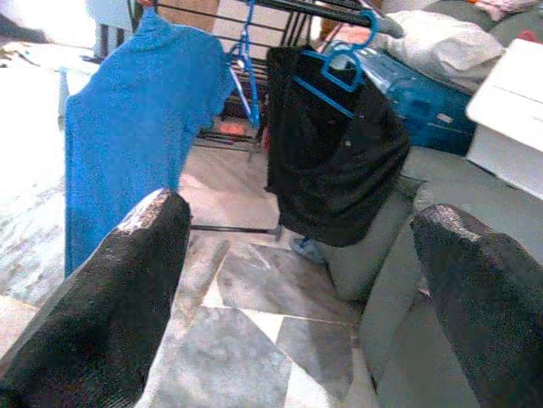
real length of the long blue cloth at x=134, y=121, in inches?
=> Around 14.6 inches
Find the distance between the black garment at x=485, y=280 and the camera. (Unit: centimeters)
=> Around 7.1 centimeters
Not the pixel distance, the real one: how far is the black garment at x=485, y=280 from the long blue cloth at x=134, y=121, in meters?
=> Around 0.546 meters
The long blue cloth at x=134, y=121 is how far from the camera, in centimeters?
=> Around 53.3 centimeters
